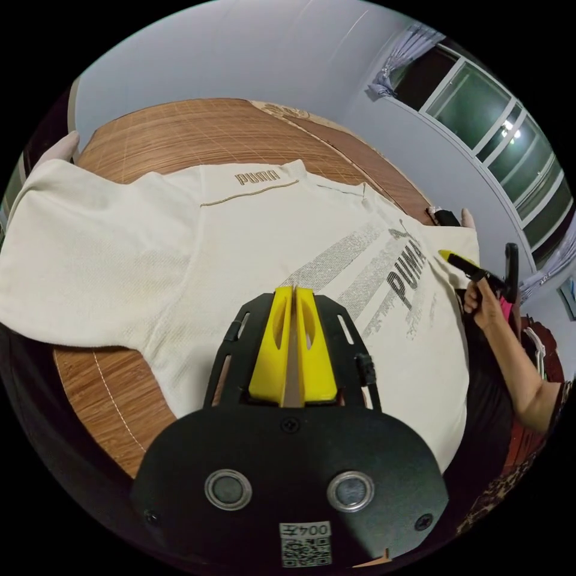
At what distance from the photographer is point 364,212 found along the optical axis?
1.095 ft

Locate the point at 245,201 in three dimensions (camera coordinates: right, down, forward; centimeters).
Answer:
(-6.8, -13.6, 22.2)

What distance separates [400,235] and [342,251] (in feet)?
0.771

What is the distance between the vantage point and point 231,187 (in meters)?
0.221

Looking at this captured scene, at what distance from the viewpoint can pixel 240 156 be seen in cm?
26.8

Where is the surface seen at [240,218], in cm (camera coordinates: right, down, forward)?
(-6.7, -10.2, 20.7)

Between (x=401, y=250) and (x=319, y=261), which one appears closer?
(x=319, y=261)

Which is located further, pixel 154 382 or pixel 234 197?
pixel 234 197

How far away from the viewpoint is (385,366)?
201 mm

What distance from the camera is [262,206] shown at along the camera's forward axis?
9.09 inches

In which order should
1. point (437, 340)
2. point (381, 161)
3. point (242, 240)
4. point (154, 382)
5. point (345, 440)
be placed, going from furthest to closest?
point (381, 161) > point (437, 340) > point (242, 240) > point (154, 382) > point (345, 440)

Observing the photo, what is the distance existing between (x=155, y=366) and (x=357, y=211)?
417 millimetres

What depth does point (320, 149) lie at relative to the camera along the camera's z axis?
42.9cm

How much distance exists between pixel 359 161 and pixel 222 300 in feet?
2.385

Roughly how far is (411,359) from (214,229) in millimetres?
345

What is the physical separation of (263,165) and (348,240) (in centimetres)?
21.7

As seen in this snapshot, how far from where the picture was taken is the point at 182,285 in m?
0.147

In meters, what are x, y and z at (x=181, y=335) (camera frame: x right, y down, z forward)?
(-0.099, 0.037, 0.131)

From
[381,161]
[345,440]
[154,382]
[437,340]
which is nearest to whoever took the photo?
[345,440]

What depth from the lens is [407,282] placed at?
11.52 inches

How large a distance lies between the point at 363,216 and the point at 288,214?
187mm

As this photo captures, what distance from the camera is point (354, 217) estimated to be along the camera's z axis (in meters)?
0.309
